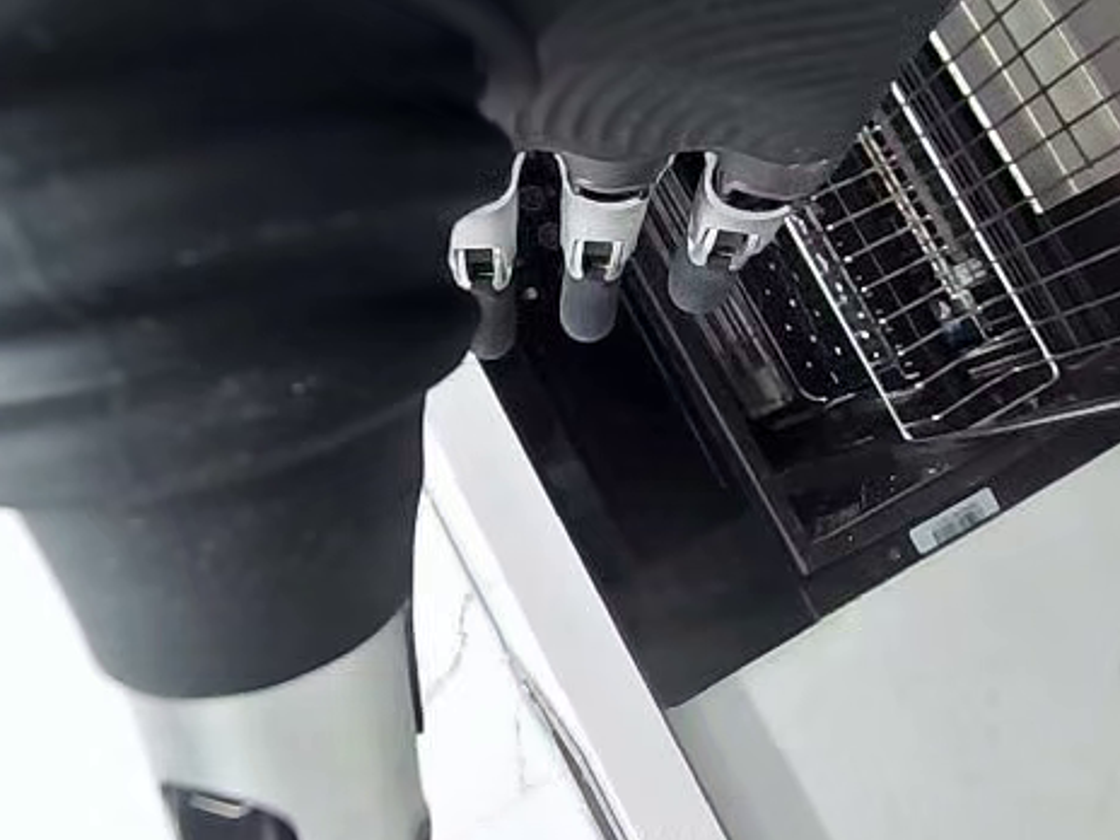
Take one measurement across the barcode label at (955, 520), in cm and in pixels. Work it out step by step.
True size ≈ 6.2 cm
Opposite edges: (913, 544), (995, 498)
Size in the image = √((995 − 913)² + (544 − 498)²) = 94 px
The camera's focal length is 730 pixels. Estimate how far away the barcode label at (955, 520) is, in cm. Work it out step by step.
Distance from the camera = focal length × true size ÷ size in the image = 730 × 6.2 ÷ 94 = 48.1 cm
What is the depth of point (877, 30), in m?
0.074
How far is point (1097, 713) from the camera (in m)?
0.461
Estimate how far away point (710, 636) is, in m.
0.429
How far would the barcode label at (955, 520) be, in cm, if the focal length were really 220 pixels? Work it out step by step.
Distance from the camera = focal length × true size ÷ size in the image = 220 × 6.2 ÷ 94 = 14.5 cm
